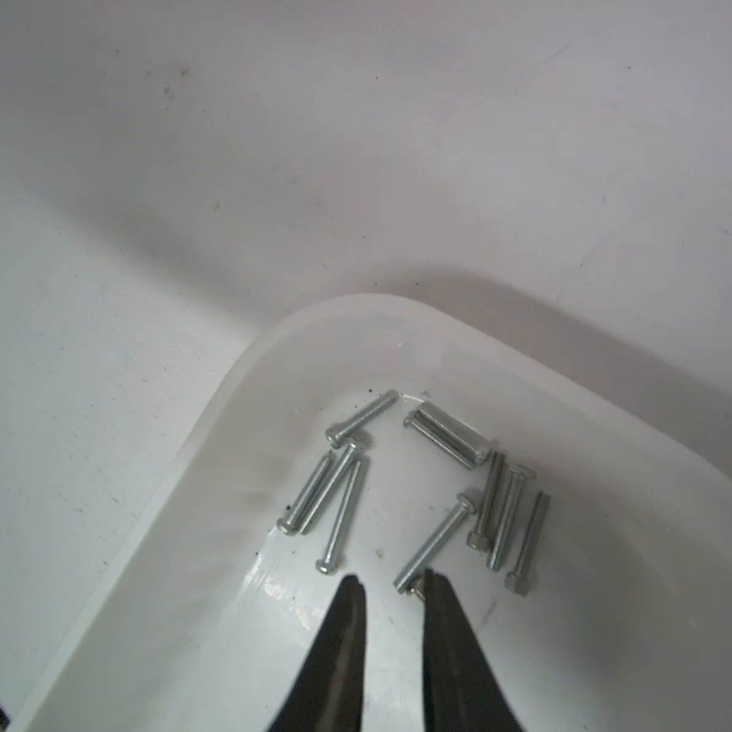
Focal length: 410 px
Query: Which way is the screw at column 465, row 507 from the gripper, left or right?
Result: right
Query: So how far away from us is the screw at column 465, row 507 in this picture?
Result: 16.1 cm
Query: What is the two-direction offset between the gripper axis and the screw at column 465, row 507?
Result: right: 3.2 cm and down: 3.0 cm
